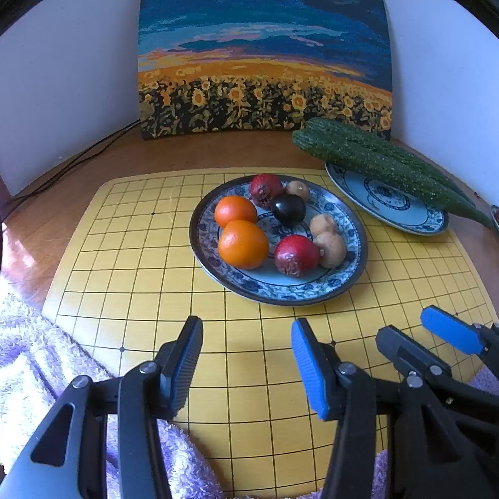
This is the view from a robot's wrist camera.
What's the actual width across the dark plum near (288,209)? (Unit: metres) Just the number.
0.030
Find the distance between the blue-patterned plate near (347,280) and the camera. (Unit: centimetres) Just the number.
15.7
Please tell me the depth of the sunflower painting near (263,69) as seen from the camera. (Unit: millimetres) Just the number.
297
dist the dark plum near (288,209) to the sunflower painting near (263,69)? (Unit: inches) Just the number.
11.9
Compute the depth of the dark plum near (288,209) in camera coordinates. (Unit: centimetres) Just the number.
18.7
